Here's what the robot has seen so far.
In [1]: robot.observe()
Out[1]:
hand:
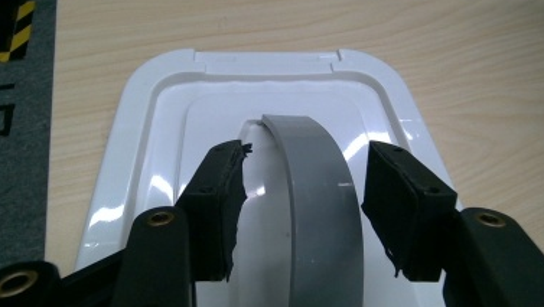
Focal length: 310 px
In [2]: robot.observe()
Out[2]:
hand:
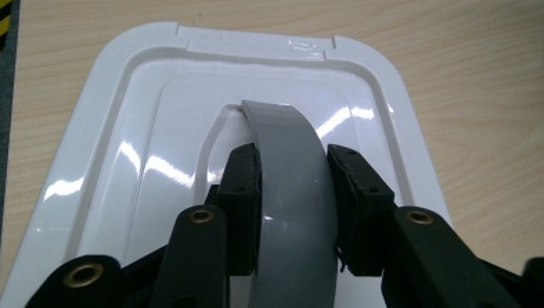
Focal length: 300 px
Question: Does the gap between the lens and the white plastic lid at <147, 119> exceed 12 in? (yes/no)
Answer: no

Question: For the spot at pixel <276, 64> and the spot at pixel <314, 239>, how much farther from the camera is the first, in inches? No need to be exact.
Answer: It's 4 in farther away.

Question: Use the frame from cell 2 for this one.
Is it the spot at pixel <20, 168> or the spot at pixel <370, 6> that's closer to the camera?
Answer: Closer: the spot at pixel <20, 168>

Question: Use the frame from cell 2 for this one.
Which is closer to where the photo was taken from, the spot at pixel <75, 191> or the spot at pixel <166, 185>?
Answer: Should be the spot at pixel <75, 191>.

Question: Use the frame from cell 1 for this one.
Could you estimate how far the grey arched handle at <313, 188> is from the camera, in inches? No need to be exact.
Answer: It's about 4 in away.

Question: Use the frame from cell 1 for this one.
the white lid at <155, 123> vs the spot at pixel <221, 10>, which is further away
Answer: The spot at pixel <221, 10> is the more distant one.

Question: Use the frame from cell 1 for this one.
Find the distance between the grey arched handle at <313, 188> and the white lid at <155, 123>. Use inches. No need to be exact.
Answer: Around 4 in.

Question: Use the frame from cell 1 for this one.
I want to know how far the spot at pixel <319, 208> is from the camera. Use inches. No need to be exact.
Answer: About 4 in.

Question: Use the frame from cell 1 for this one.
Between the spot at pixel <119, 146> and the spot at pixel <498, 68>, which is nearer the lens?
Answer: Going with the spot at pixel <119, 146>.

